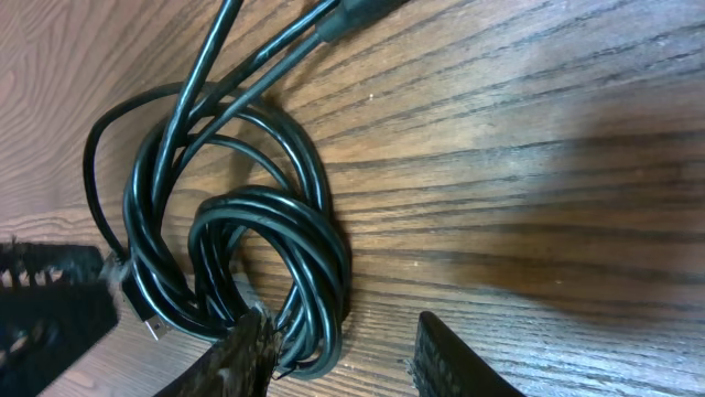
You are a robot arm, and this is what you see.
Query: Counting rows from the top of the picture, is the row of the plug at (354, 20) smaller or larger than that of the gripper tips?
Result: smaller
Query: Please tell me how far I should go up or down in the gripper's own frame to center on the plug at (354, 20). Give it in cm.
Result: up by 7.5
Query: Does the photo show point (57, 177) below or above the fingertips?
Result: above
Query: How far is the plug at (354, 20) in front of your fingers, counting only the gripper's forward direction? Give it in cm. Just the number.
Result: 4.9
